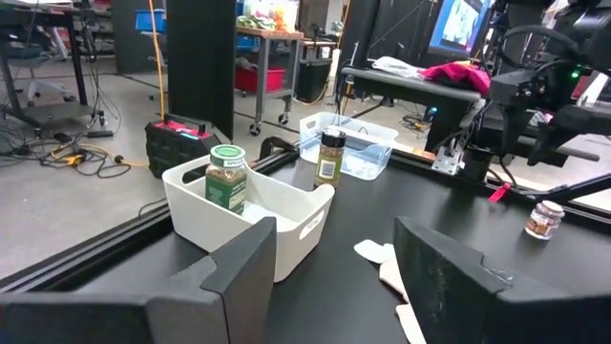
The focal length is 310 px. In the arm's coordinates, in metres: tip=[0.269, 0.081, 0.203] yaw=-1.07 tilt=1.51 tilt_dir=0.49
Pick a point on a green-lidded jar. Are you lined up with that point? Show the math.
Green-lidded jar: at (225, 171)
Spot straight below the gripper: below the image
Error right in the image ≈ -0.101 m
Error up in the image ≈ 0.269 m
Image right, in the arm's axes = (cos(yaw), sin(yaw)) = (cos(-1.07), sin(-1.07)) = (0.480, -0.877)
Image up, in the arm's axes = (-sin(yaw), cos(yaw)) = (0.877, 0.480)
Move = error right × image right + error up × image up = -0.101 × (0.480, -0.877) + 0.269 × (0.877, 0.480) = (0.187, 0.218) m
Goal = tip + move = (0.269, 0.081) + (0.187, 0.218) = (0.456, 0.299) m
Distance to move = √(0.187² + 0.218²) = 0.287 m
Lined up (within 0.02 m)? 0.287 ≥ 0.02, so no
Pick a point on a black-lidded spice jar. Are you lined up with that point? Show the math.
Black-lidded spice jar: at (334, 137)
Spot straight below the gripper: below the image
Error right in the image ≈ 0.046 m
Error up in the image ≈ 0.426 m
Image right, in the arm's axes = (cos(yaw), sin(yaw)) = (cos(-1.07), sin(-1.07)) = (0.480, -0.877)
Image up, in the arm's axes = (-sin(yaw), cos(yaw)) = (0.877, 0.480)
Move = error right × image right + error up × image up = 0.046 × (0.480, -0.877) + 0.426 × (0.877, 0.480) = (0.396, 0.164) m
Goal = tip + move = (0.269, 0.081) + (0.396, 0.164) = (0.665, 0.245) m
Distance to move = √(0.396² + 0.164²) = 0.429 m
Lined up (within 0.02 m)? 0.429 ≥ 0.02, so no
